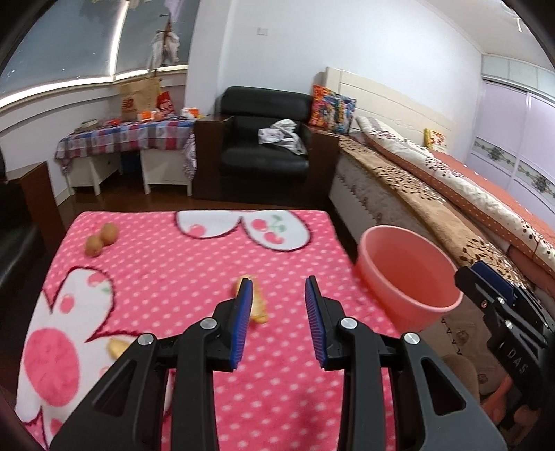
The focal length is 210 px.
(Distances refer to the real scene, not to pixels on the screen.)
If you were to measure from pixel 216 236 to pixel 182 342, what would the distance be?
0.963ft

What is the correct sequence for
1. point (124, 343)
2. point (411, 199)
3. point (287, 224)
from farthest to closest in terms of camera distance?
point (411, 199), point (287, 224), point (124, 343)

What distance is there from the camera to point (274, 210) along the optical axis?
0.419 m

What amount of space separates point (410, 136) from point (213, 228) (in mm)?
2272

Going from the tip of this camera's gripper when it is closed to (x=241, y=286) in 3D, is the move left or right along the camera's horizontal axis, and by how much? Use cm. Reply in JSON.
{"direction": "left", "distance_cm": 2.0}

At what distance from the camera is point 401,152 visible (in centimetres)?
102.9

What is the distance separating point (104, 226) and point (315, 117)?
5.291 ft

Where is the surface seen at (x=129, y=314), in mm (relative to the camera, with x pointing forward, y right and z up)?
(199, -181, -104)

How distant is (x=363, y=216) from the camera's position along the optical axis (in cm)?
102.0

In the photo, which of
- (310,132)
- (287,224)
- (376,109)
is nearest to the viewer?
(287,224)

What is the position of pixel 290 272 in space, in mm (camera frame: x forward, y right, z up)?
(311, 18, -64)

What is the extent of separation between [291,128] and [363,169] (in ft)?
2.435

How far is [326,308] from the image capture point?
0.298ft

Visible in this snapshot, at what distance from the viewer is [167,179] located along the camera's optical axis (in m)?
1.349

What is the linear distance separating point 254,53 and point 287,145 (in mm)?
1019

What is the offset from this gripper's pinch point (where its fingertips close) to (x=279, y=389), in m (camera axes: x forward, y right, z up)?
(0.038, 0.001, -0.124)

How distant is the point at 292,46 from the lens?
1.382 meters

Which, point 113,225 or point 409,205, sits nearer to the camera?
point 113,225

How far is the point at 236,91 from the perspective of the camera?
1.479 m

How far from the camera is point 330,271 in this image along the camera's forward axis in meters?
0.320

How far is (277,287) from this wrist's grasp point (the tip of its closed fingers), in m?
0.161

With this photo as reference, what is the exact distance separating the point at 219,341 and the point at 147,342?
0.029m

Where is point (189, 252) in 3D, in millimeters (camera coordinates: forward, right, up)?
(307, -136, -37)

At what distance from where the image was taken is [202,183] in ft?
4.300

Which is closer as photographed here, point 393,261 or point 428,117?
point 393,261

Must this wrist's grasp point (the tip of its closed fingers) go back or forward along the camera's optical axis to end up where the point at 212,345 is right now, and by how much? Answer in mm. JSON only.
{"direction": "back", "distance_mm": 62}

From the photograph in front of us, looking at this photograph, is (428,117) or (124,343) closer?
(124,343)
